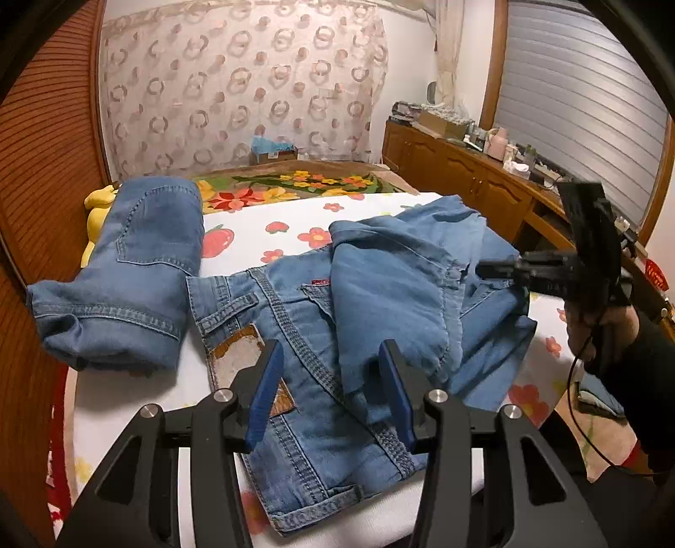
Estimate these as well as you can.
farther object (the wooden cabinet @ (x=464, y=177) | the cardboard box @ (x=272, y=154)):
The cardboard box
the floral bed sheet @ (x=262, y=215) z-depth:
390 mm
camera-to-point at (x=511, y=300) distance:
216 mm
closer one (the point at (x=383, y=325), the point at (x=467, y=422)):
The point at (x=467, y=422)
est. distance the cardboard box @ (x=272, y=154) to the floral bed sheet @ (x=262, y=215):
1547 mm
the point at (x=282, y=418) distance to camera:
151 mm
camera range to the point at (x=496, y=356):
197 mm
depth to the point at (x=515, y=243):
1169 mm
